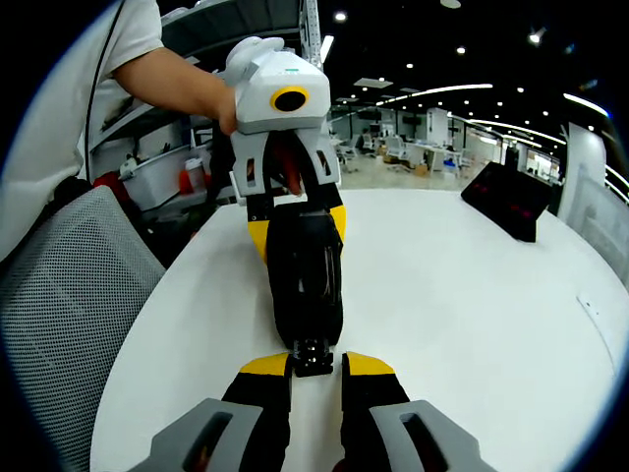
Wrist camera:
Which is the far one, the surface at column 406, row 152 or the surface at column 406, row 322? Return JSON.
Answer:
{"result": "surface at column 406, row 152"}
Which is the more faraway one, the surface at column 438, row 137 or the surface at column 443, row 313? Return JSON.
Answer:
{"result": "surface at column 438, row 137"}
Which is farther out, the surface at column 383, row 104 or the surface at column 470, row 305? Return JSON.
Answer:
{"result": "surface at column 383, row 104"}
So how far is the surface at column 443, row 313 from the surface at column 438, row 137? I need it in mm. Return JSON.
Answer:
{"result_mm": 5852}
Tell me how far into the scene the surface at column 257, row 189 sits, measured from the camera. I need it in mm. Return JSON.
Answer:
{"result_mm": 167}
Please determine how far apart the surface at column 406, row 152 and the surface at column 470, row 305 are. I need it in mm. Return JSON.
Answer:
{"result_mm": 4546}
